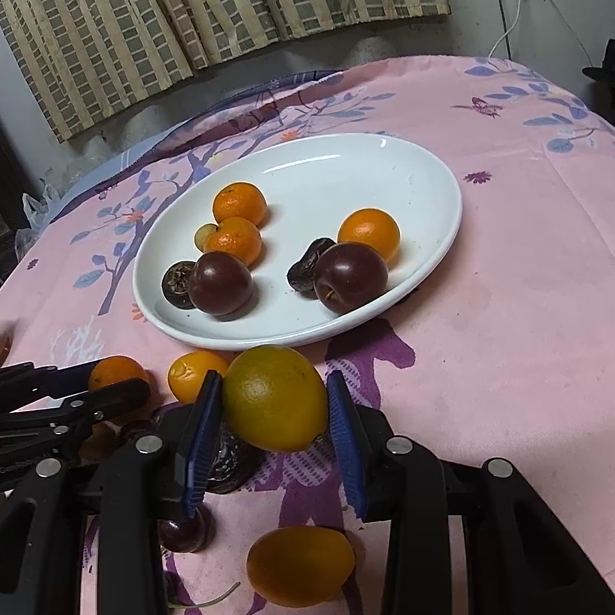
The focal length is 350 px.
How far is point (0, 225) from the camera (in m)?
1.288
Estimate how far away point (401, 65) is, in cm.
46.6
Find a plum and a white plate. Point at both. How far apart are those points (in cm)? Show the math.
Plum: pixel (349, 274), depth ≈ 17.0 cm
White plate: pixel (315, 180), depth ≈ 31.5 cm
Difference across the image ≈ 9.8 cm
Depth difference = 31.5 - 17.0 = 14.5 cm
Total distance = sqrt(difference across the image^2 + depth difference^2) = sqrt(9.8^2 + 14.5^2) = 17.5 cm
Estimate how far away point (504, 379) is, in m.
0.139
